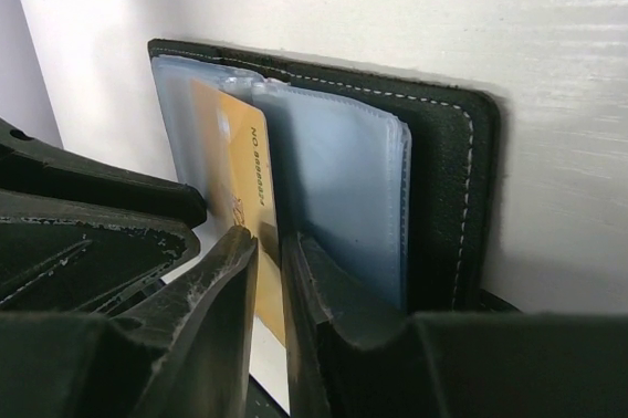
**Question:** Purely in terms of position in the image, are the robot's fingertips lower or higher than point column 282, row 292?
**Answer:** higher

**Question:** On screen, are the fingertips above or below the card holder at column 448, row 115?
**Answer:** below

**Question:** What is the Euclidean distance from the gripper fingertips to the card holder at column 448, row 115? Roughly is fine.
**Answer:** 8 centimetres

